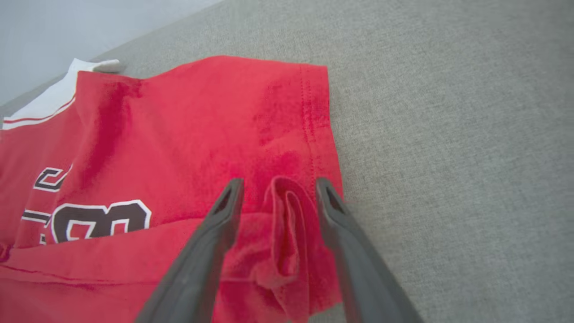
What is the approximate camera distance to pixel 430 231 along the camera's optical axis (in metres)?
0.115

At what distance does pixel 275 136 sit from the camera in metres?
0.137

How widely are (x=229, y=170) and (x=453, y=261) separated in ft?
0.444

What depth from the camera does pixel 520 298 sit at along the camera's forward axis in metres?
0.099

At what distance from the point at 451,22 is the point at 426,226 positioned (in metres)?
0.155

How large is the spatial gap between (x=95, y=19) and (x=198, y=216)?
50.2 centimetres

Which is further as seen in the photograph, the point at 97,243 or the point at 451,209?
the point at 97,243

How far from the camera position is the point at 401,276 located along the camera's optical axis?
11.2 centimetres

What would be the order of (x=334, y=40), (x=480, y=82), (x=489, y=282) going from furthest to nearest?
1. (x=334, y=40)
2. (x=480, y=82)
3. (x=489, y=282)

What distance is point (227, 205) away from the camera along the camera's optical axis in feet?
0.289

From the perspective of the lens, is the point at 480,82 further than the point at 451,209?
Yes

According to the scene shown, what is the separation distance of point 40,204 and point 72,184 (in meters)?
0.056

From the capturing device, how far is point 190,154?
15.9 centimetres

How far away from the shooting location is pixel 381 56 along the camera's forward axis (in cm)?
16.1

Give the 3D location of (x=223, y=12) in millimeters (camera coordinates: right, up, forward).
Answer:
(-72, 168, 248)

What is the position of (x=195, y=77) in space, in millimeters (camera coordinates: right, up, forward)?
(-77, 71, 187)

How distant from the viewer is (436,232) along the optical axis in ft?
0.375

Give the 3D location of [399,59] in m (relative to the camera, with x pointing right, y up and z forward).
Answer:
(0.081, 0.072, 0.156)

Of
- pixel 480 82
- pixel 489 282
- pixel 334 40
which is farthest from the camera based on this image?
pixel 334 40

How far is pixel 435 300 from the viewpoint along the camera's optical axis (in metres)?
0.106

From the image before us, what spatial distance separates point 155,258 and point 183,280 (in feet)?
0.278

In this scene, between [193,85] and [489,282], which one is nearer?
[489,282]

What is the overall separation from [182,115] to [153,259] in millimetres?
106
